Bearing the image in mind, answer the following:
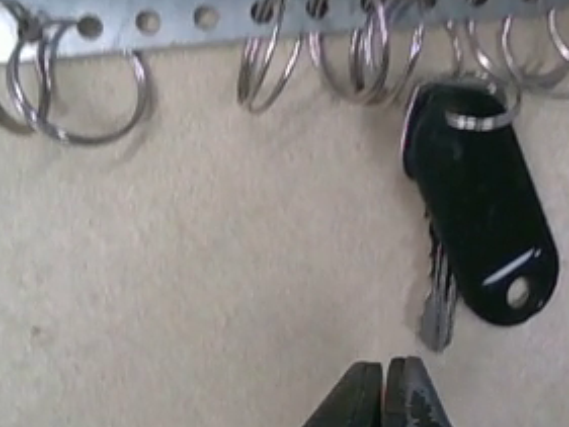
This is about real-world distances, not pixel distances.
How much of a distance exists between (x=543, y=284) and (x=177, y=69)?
3.14 inches

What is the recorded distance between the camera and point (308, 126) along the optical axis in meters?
0.165

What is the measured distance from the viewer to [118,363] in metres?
0.169

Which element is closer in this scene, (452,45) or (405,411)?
(405,411)

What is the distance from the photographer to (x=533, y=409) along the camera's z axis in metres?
0.171

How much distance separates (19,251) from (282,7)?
65mm

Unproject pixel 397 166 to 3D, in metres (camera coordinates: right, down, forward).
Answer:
(0.022, -0.009, 0.164)

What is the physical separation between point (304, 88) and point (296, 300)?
0.040 m

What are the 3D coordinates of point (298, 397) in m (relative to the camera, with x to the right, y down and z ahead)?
(0.003, 0.036, 0.170)

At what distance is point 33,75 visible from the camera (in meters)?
0.163

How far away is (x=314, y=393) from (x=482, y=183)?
0.052 m

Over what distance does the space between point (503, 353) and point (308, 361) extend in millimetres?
39

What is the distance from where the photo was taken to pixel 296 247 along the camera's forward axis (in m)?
0.167

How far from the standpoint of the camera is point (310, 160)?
165 mm

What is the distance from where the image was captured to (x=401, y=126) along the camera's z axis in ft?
0.539

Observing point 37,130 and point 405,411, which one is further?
point 37,130

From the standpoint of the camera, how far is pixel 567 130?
16.5cm

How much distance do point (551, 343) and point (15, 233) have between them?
104 millimetres

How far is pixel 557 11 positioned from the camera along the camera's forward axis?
163mm

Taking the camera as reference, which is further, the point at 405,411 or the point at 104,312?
the point at 104,312

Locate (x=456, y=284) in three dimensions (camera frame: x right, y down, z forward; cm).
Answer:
(3.3, 1.3, 16.2)
